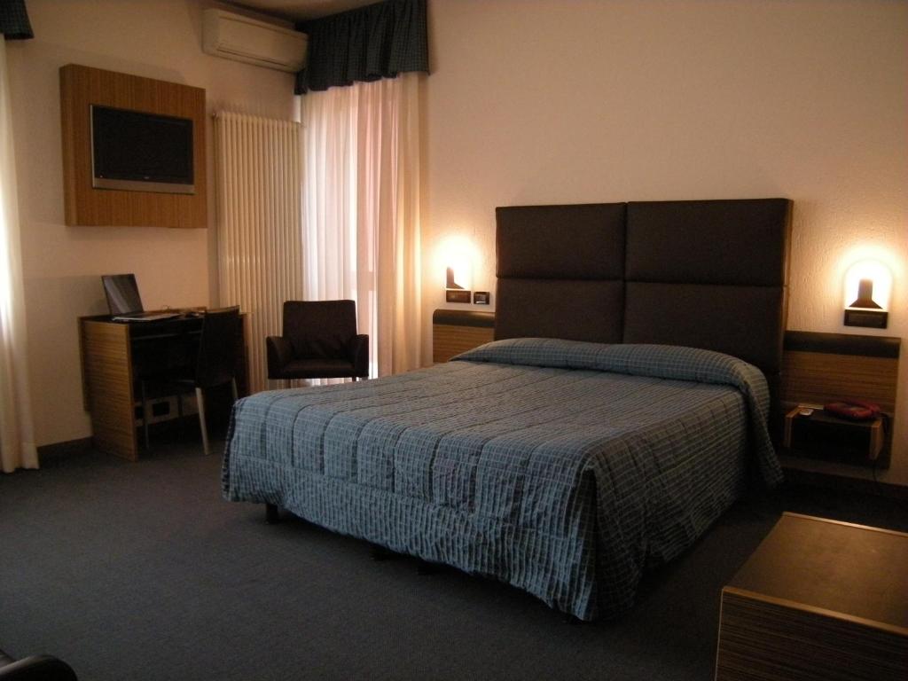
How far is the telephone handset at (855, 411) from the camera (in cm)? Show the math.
Edge pixels: (823, 408), (880, 413)
Actual size ≈ 26.3 cm
Apparent size = √((880 − 823)² + (413 − 408)²) = 57 px
Focal length ≈ 740 px
Distance from the camera = focal length × actual size / apparent size = 740 × 26.3 / 57 = 341.4 cm
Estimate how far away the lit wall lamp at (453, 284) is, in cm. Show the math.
Edge pixels: (450, 265), (450, 303)
Actual size ≈ 25.2 cm
Apparent size = 303 − 265 = 38 px
Distance from the camera = focal length × actual size / apparent size = 740 × 25.2 / 38 = 490.7 cm
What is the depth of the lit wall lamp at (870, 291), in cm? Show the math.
Edge pixels: (867, 260), (867, 328)
Actual size ≈ 32.1 cm
Apparent size = 328 − 260 = 68 px
Distance from the camera = focal length × actual size / apparent size = 740 × 32.1 / 68 = 349.3 cm
